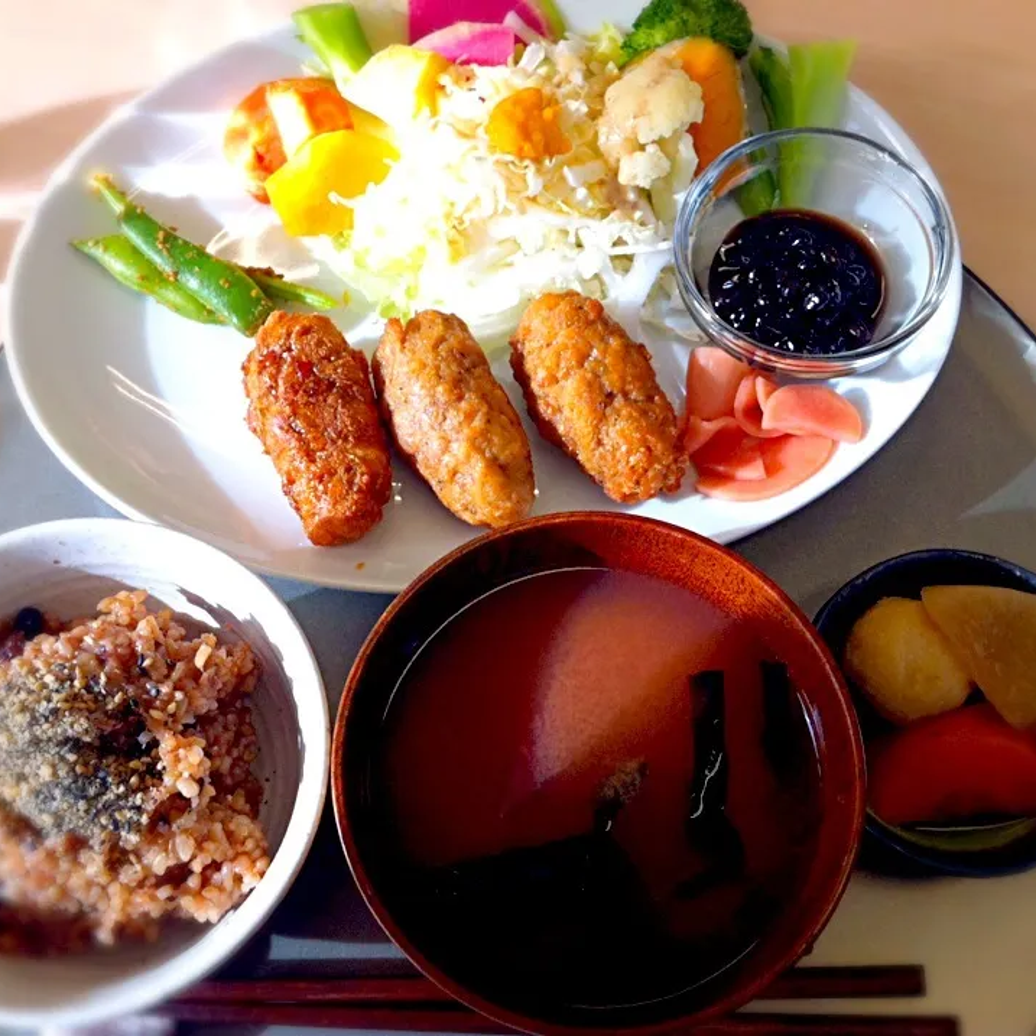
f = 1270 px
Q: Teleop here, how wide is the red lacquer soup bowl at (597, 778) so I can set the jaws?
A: around 112 mm
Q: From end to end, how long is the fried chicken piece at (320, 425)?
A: around 61 mm
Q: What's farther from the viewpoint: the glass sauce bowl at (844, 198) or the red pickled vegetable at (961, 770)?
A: the glass sauce bowl
